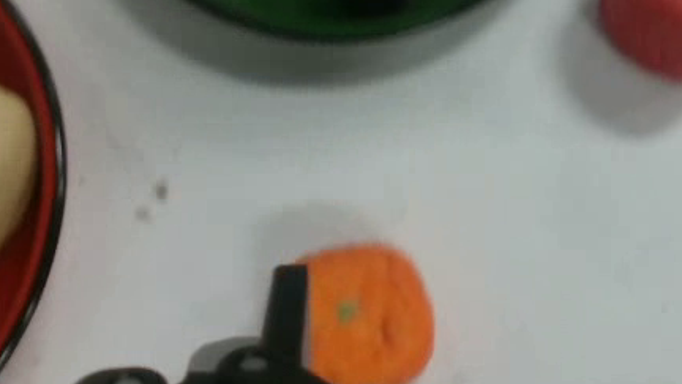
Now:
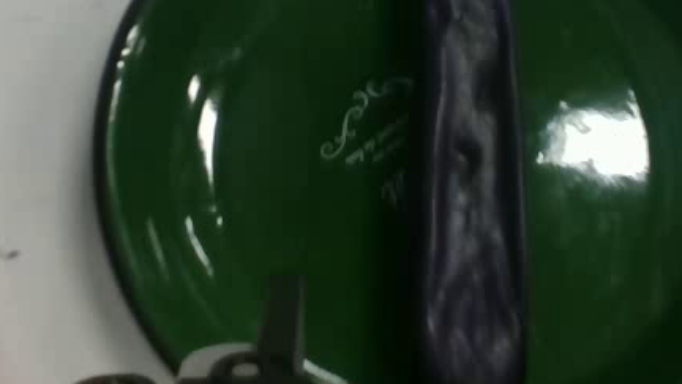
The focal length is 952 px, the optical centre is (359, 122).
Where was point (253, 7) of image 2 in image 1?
out of view
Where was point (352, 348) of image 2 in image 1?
out of view
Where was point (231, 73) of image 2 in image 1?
out of view
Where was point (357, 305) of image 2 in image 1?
out of view
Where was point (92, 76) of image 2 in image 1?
out of view
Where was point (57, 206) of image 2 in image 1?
out of view
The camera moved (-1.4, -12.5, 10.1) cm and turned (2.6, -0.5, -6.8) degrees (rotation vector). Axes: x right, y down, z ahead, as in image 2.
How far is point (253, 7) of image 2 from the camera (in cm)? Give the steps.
Same point in image 1: out of view, so can't triangulate
Estimated depth: about 34.8 cm
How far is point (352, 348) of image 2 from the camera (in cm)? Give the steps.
Same point in image 1: out of view, so can't triangulate
Estimated depth: about 31.4 cm
